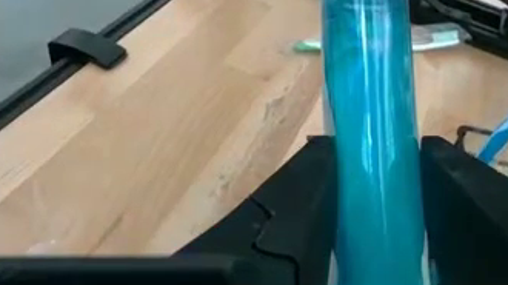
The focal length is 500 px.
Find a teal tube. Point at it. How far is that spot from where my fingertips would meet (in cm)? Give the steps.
Where the fingertips would meet: at (374, 154), depth ~ 10.9 cm
Teal tube: at (381, 259), depth ~ 9.4 cm
Forward = object depth - fingertip depth = 9.4 - 10.9 = -1.5 cm
Right of the fingertips ~ 0.0 cm
Down from the fingertips ~ 1.7 cm
Total distance = sqrt(forward**2 + right**2 + down**2) = sqrt((-1.5)**2 + 0.0**2 + 1.7**2) = 2.3 cm
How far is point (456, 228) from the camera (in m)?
0.081
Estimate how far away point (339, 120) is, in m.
0.105
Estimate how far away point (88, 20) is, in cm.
168.6
